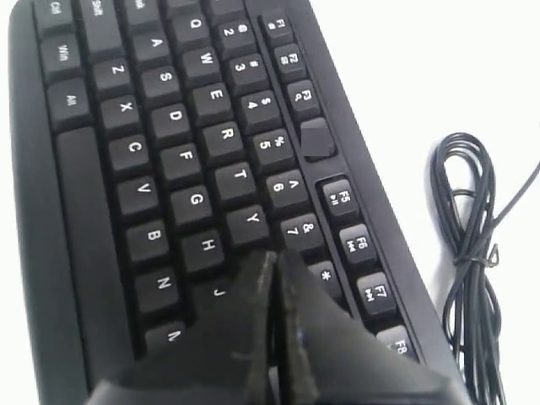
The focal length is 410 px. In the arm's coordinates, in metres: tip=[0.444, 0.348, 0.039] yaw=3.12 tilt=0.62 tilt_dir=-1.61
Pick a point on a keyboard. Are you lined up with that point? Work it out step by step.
Keyboard: at (186, 134)
Going straight down, the gripper lands at: (270, 301)
Offset right in the picture ≈ -0.035 m
Offset up in the picture ≈ 0.065 m
Picture right, in the arm's axes = (cos(yaw), sin(yaw)) = (cos(3.12), sin(3.12)) = (-1.000, 0.022)
Picture up, in the arm's axes = (-sin(yaw), cos(yaw)) = (-0.022, -1.000)
Move = offset right × picture right + offset up × picture up = -0.035 × (-1.000, 0.022) + 0.065 × (-0.022, -1.000) = (0.034, -0.066) m
Target = tip + move = (0.444, 0.348) + (0.034, -0.066) = (0.478, 0.282) m
Distance to move = √(0.034² + (-0.066)²) = 0.074 m
Lined up (within 0.02 m)? 0.074 ≥ 0.02, so no
